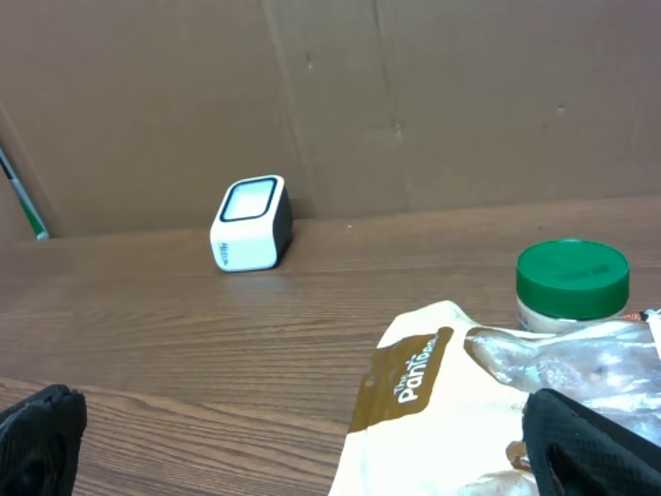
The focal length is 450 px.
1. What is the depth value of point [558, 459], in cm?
Somewhere near 8.3 centimetres.
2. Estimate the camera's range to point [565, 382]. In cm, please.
About 22.9 centimetres.
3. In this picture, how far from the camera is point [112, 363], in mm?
Looks like 464 millimetres.
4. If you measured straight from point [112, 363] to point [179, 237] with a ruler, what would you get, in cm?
Roughly 33.9 centimetres.
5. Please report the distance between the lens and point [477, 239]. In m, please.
Looks like 0.534 metres.
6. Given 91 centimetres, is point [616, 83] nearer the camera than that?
yes
